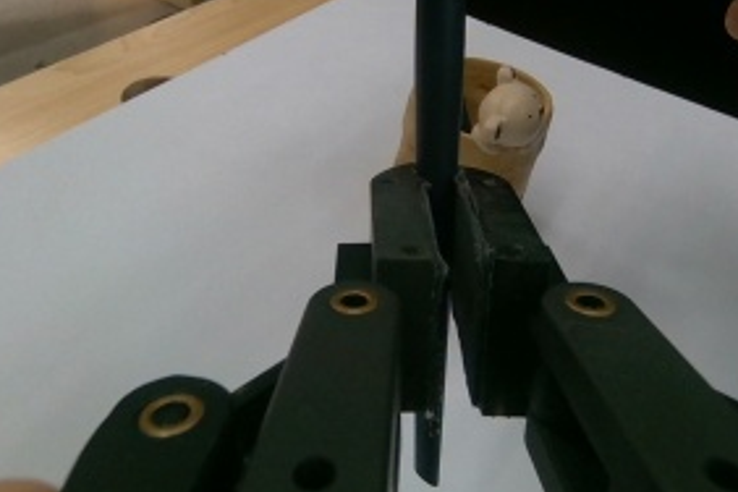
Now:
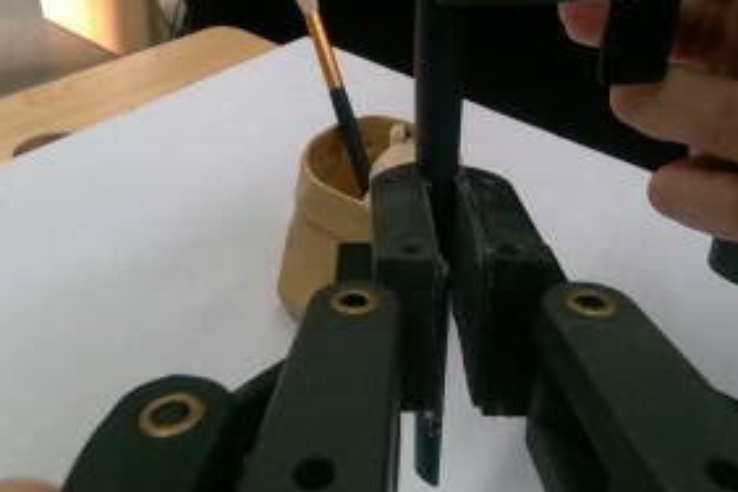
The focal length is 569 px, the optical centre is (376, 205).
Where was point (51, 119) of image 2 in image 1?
[148, 64]
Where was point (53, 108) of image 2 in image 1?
[148, 54]
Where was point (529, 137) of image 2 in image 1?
[599, 77]
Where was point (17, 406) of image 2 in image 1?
[177, 314]
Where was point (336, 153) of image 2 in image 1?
hidden
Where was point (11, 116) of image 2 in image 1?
[112, 62]
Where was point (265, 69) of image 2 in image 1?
[340, 13]
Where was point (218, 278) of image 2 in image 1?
[327, 209]
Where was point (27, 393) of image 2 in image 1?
[184, 304]
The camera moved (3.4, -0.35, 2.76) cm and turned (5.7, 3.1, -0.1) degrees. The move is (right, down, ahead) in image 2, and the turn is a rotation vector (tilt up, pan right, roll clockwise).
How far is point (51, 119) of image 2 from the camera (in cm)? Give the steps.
Match in image 1: (148, 64)
Lens distortion: small
Without the rotation = (148, 64) rotated by (-5.7, -3.1, 0.1) degrees = (117, 120)
Parallax in x = 117 - 51 = 66 px
Pixels from centre = 117 - 376 = -259 px
Depth = (focal length · move right - pixels from centre · move ahead) / parallax = (569 · 3.4 - (-259) · 2.76) / 66 = (1934.6 - (-714.84)) / 66 = 2649.44 / 66 = 40.1 cm
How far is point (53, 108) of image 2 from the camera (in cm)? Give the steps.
Match in image 1: (148, 54)
Lens distortion: small
Without the rotation = (148, 54) rotated by (-5.7, -3.1, 0.1) degrees = (117, 110)
Parallax in x = 117 - 53 = 64 px
Pixels from centre = 117 - 376 = -259 px
Depth = (focal length · move right - pixels from centre · move ahead) / parallax = (569 · 3.4 - (-259) · 2.76) / 64 = (1934.6 - (-714.84)) / 64 = 2649.44 / 64 = 41.4 cm
